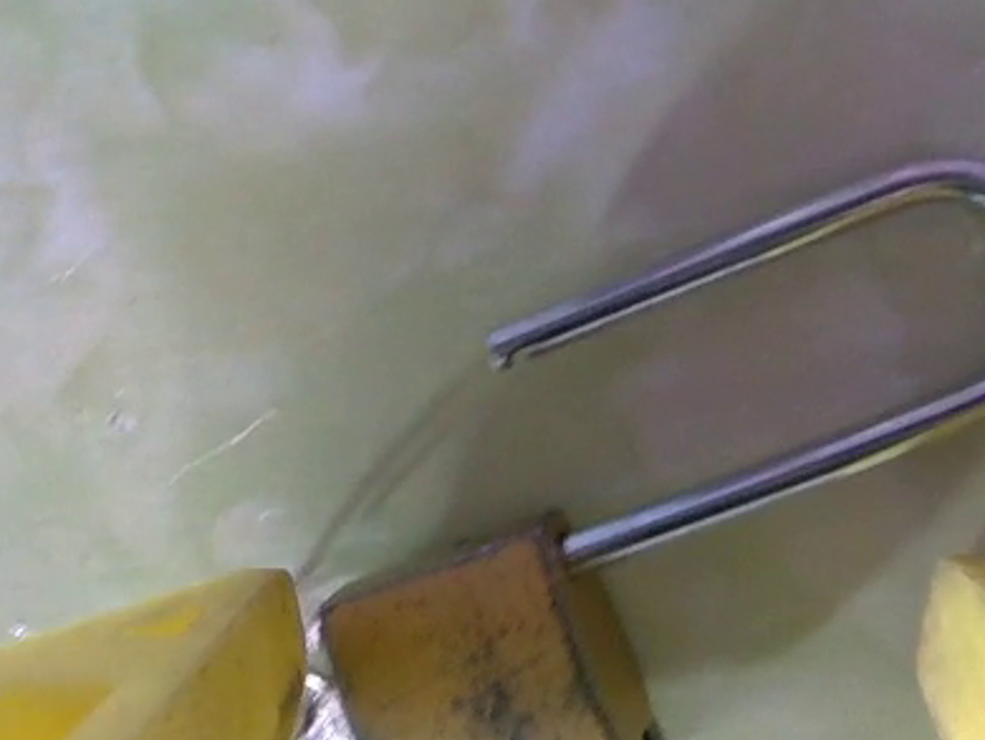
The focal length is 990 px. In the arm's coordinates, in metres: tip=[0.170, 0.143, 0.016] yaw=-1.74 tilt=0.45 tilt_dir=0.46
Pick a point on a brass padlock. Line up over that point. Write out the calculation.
Brass padlock: at (481, 695)
Spot straight below the gripper: (619, 605)
Offset right in the image ~ -0.012 m
Offset up in the image ~ -0.007 m
Image right, in the arm's axes = (cos(yaw), sin(yaw)) = (cos(-1.74), sin(-1.74)) = (-0.168, -0.986)
Image up, in the arm's axes = (-sin(yaw), cos(yaw)) = (0.986, -0.168)
Move = offset right * image right + offset up * image up = -0.012 * (-0.168, -0.986) + (-0.007) * (0.986, -0.168) = (-0.005, 0.013) m
Target = tip + move = (0.170, 0.143) + (-0.005, 0.013) = (0.165, 0.156) m
Distance to move = sqrt((-0.005)**2 + 0.013**2) = 0.014 m
Lined up to begin with (within 0.02 m)? 0.014 < 0.02, so yes
